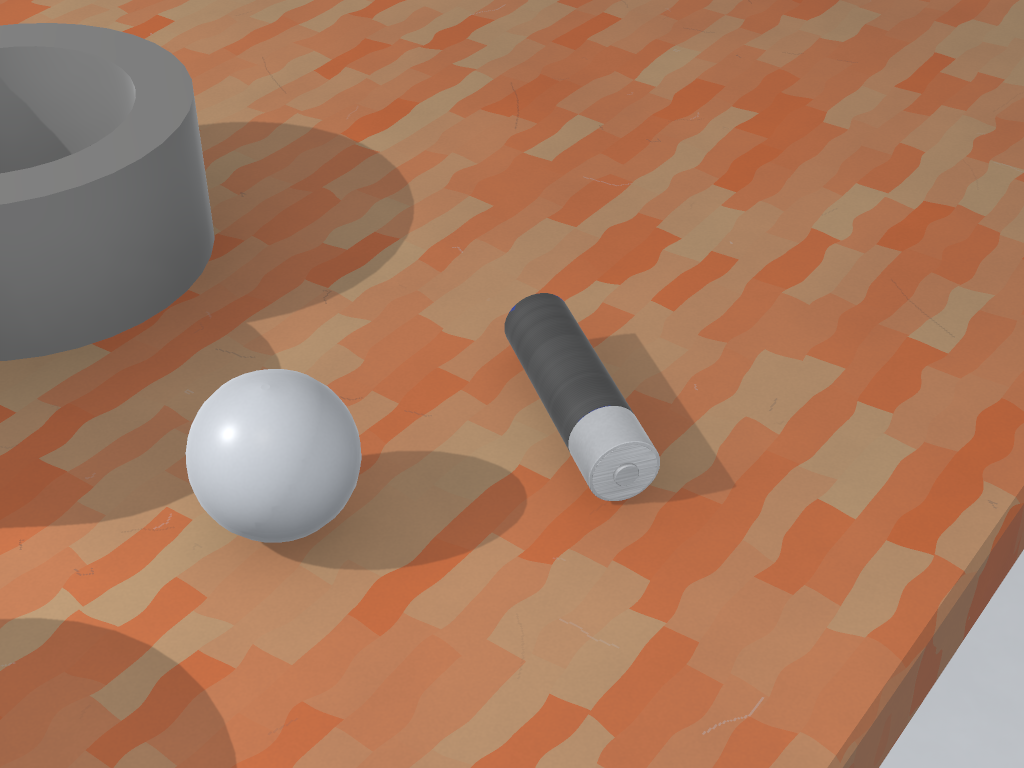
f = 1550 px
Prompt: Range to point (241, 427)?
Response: Looks like 33.9cm.

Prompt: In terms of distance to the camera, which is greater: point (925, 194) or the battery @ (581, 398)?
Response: The farther one is point (925, 194).

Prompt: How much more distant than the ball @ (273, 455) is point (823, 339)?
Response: Approximately 8.8cm.

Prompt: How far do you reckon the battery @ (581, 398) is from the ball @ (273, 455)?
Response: roughly 8.0cm

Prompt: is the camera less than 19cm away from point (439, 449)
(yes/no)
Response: no

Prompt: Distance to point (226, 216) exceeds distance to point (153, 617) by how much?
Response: 13.2cm.

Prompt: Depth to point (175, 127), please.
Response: 42.2cm, roughly.

